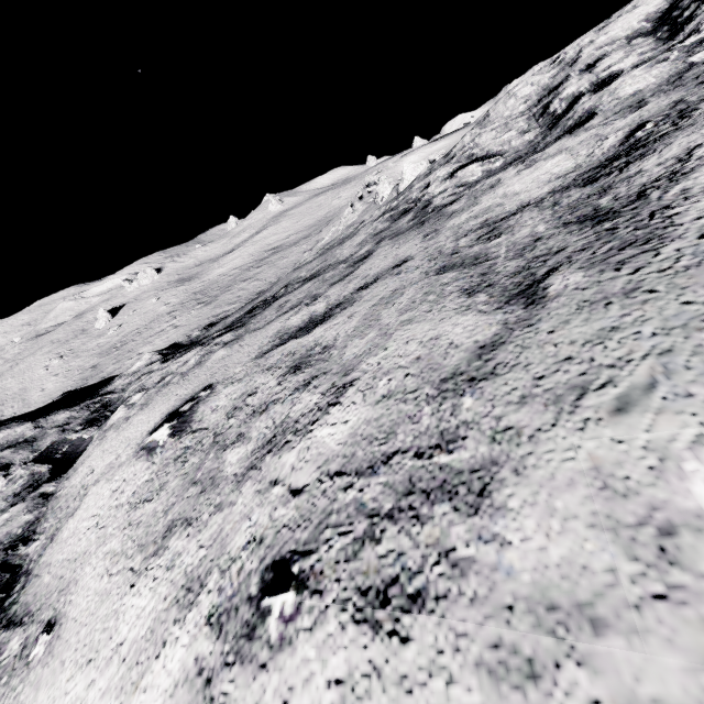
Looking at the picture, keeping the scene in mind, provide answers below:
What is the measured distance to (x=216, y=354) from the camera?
478 centimetres

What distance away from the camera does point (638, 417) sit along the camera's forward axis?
1.10 metres

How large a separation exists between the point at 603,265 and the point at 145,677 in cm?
287

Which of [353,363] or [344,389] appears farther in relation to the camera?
[353,363]

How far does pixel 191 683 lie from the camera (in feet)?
4.64

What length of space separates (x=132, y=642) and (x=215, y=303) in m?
42.0

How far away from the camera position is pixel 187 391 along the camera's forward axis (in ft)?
13.5

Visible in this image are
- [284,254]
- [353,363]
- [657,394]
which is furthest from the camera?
[284,254]

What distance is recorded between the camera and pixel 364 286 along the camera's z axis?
3783 millimetres

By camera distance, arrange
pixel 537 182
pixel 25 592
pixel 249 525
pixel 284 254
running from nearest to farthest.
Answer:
pixel 249 525 → pixel 25 592 → pixel 537 182 → pixel 284 254

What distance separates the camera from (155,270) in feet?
235

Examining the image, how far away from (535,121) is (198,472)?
23.5ft

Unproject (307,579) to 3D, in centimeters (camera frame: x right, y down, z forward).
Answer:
(-18, 90, 139)

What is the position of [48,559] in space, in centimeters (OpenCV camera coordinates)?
(-254, 174, 295)

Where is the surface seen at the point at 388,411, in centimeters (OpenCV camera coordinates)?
(19, 31, 182)

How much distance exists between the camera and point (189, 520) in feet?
7.17

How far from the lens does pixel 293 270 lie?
9.16 m

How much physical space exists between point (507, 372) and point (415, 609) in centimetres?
98

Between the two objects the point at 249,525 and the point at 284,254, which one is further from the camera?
the point at 284,254

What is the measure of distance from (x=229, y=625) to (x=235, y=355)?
3.11 metres

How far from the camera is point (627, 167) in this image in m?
2.62

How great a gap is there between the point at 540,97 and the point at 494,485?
7645 mm
